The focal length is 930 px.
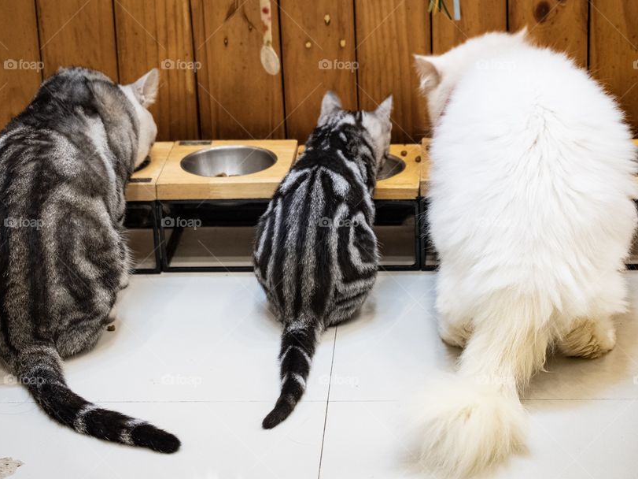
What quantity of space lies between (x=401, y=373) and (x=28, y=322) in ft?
3.99

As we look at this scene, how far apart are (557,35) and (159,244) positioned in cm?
183

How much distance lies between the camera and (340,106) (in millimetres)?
3711

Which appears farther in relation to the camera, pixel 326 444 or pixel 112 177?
pixel 112 177

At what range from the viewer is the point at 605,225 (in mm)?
2808

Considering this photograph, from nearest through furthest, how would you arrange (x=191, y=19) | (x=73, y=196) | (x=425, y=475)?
(x=425, y=475) < (x=73, y=196) < (x=191, y=19)

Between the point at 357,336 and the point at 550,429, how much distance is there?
780mm

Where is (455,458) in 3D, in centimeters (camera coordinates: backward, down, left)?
(-246, 58, -36)

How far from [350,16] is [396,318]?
1310 millimetres

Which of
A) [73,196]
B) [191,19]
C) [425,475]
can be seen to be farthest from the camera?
[191,19]

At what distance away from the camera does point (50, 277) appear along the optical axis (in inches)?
119

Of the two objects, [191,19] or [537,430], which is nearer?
[537,430]

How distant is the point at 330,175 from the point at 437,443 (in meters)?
1.15

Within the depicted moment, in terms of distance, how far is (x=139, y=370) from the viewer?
3.08 meters

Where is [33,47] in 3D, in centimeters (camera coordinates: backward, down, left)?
(-395, -81, 121)

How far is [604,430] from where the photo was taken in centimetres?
269

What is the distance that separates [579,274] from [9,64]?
2568 millimetres

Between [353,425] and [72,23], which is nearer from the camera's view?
[353,425]

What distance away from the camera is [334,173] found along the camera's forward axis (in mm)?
3308

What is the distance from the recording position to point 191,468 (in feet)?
8.53

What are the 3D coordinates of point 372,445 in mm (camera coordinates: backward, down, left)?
(-2673, 592, -154)

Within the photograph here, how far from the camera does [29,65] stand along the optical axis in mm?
3973

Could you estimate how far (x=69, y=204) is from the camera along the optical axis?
310 centimetres
